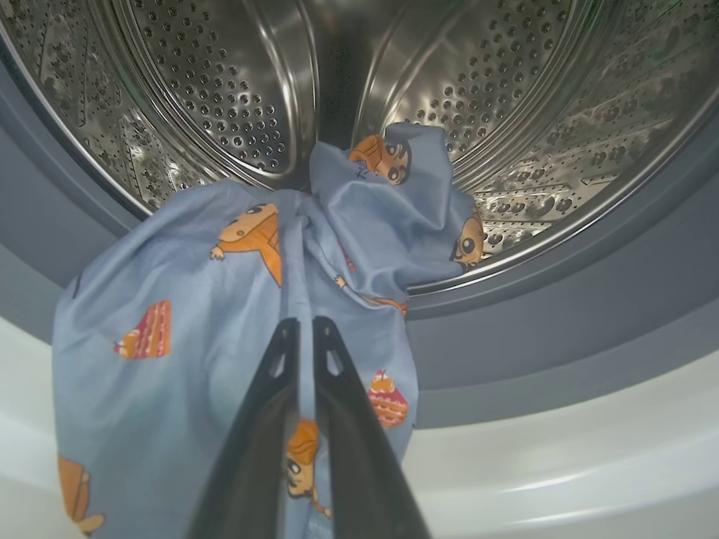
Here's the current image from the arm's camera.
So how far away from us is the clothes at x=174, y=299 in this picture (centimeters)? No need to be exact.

Somewhere near 12 cm.

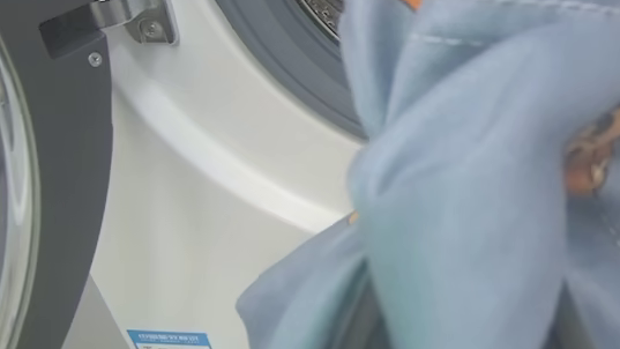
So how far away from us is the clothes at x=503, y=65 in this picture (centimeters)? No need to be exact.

Somewhere near 7 cm.

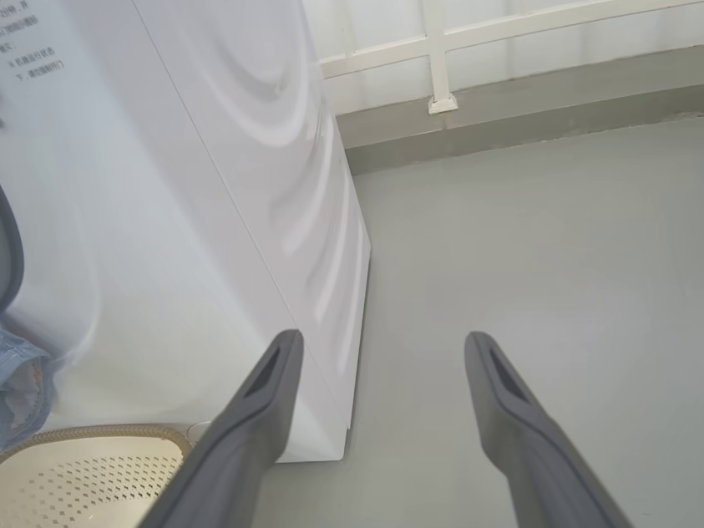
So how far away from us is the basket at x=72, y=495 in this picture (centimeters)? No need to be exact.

Somewhere near 51 cm.

